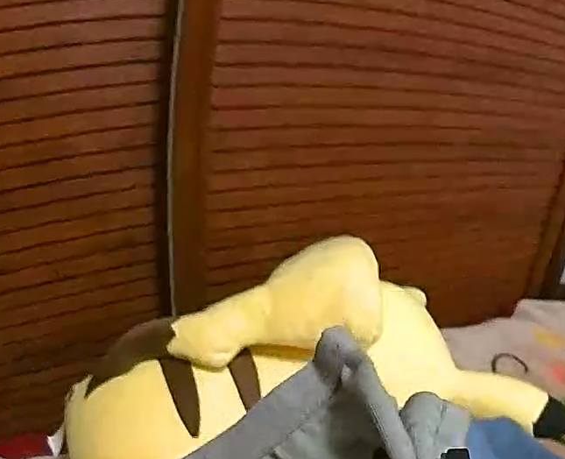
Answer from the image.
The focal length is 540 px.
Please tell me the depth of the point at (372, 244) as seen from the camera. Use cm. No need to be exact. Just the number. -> 84
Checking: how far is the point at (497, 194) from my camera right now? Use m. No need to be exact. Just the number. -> 0.90
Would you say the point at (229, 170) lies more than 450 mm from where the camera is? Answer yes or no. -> Yes.
